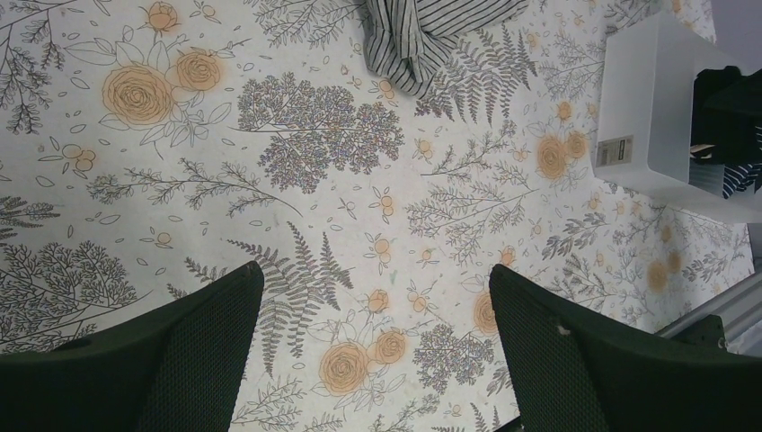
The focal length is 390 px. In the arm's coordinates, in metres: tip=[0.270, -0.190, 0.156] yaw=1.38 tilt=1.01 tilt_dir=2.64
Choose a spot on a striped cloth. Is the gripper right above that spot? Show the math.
Striped cloth: pixel (416, 26)
Where the gripper would land: (291, 257)
Offset right in the picture ≈ 0.087 m
Offset up in the picture ≈ 0.181 m
Picture right, in the arm's axes = (cos(yaw), sin(yaw)) = (cos(1.38), sin(1.38)) = (0.190, 0.982)
Picture up, in the arm's axes = (-sin(yaw), cos(yaw)) = (-0.982, 0.190)
Move = offset right * picture right + offset up * picture up = 0.087 * (0.190, 0.982) + 0.181 * (-0.982, 0.190) = (-0.161, 0.120) m
New position = tip + move = (0.270, -0.190) + (-0.161, 0.120) = (0.109, -0.070) m
Distance to move = sqrt((-0.161)^2 + 0.120^2) = 0.201 m
Lined up (within 0.02 m)? 0.201 >= 0.02, so no
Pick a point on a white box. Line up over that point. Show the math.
White box: pixel (660, 54)
Where the gripper would land: (291, 257)
Offset right in the picture ≈ 0.375 m
Offset up in the picture ≈ 0.214 m
Picture right, in the arm's axes = (cos(yaw), sin(yaw)) = (cos(1.38), sin(1.38)) = (0.190, 0.982)
Picture up, in the arm's axes = (-sin(yaw), cos(yaw)) = (-0.982, 0.190)
Move = offset right * picture right + offset up * picture up = 0.375 * (0.190, 0.982) + 0.214 * (-0.982, 0.190) = (-0.139, 0.409) m
New position = tip + move = (0.270, -0.190) + (-0.139, 0.409) = (0.131, 0.219) m
Distance to move = sqrt((-0.139)^2 + 0.409^2) = 0.432 m
Lined up before the move (within 0.02 m)? 0.432 >= 0.02, so no
